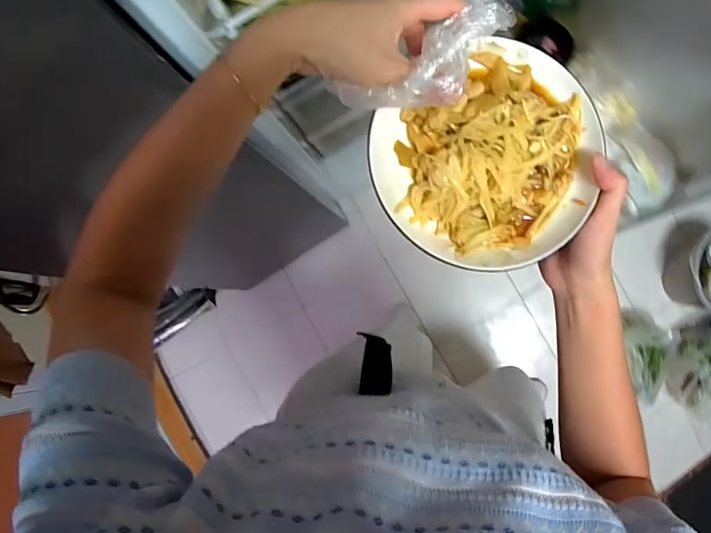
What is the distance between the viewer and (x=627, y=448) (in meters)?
0.351

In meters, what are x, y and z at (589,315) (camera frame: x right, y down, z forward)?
(0.192, 0.045, 0.355)

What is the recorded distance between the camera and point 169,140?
26.8cm

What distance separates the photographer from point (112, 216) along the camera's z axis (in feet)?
0.887

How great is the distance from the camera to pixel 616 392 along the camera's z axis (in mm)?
356

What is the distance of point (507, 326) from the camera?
1334mm

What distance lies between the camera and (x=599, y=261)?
33.5 centimetres

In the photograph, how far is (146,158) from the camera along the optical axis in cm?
26.8

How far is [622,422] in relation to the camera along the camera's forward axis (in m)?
0.356

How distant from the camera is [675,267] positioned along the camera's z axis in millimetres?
1235

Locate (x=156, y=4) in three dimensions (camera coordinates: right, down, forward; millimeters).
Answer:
(-228, -268, 417)
